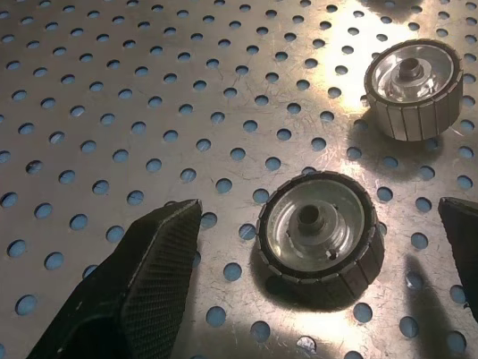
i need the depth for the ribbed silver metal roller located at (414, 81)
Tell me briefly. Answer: Estimated at 131 millimetres.
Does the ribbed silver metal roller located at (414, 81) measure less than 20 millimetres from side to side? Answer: nope
